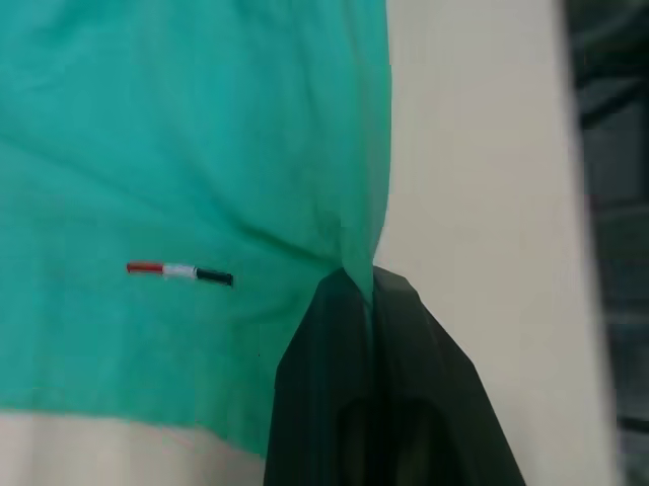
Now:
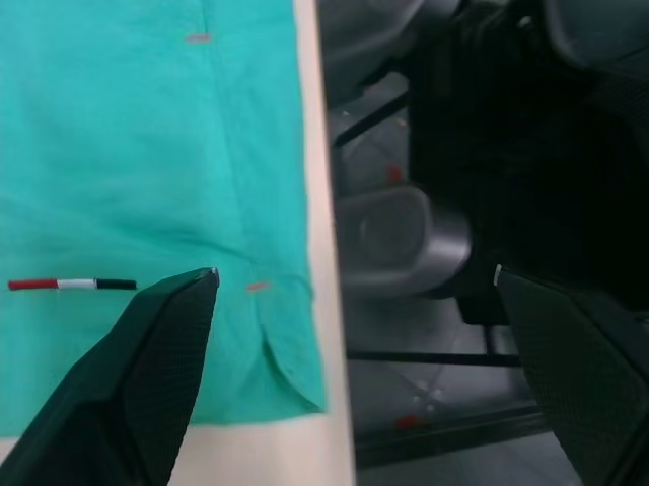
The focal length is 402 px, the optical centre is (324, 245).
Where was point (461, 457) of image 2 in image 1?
out of view
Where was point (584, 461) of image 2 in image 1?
on the gripper
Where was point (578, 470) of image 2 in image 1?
on the gripper
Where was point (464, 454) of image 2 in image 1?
out of view
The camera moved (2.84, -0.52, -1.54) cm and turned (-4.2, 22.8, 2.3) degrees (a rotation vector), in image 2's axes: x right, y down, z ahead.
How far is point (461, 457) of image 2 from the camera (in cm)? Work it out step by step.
Same point in image 1: out of view, so can't triangulate
Depth by eye ≈ 87.5 cm
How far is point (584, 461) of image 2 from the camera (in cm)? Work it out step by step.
Same point in image 1: it moves with the camera, so can't triangulate
Depth by eye ≈ 6.9 cm
